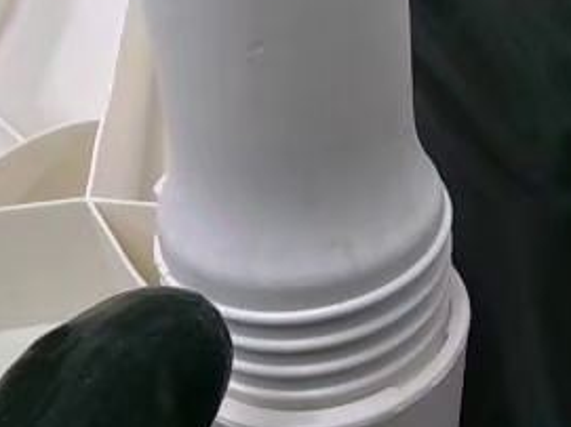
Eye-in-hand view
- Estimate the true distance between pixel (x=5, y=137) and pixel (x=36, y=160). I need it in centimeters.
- About 3.5 centimeters
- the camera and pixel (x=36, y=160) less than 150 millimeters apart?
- No
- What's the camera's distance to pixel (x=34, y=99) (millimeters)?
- About 298 millimeters
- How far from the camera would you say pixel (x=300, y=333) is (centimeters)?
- About 13.0 centimeters
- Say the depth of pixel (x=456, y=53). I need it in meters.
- About 0.309 meters
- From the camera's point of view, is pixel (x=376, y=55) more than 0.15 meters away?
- No
